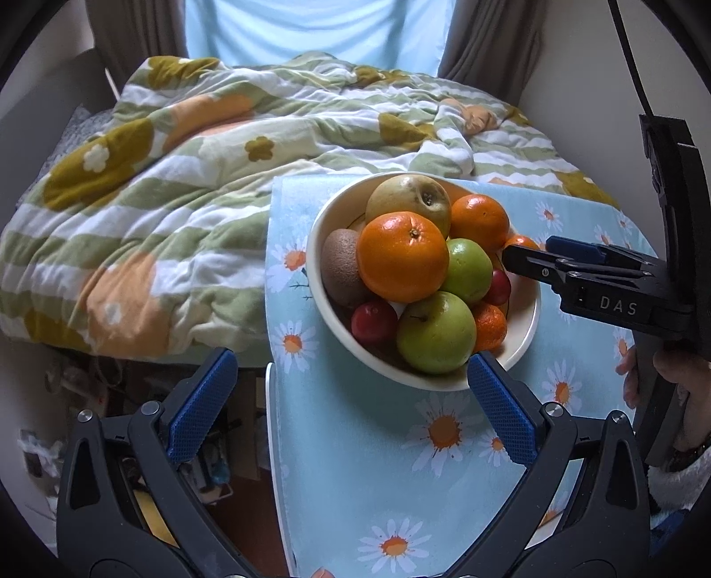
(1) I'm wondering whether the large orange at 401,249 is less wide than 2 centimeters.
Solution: nope
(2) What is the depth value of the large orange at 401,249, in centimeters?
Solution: Somewhere near 14.5 centimeters.
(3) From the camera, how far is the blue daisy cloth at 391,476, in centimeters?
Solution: I'd estimate 14.8 centimeters.
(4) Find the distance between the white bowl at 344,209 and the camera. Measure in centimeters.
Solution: Approximately 23.0 centimeters.
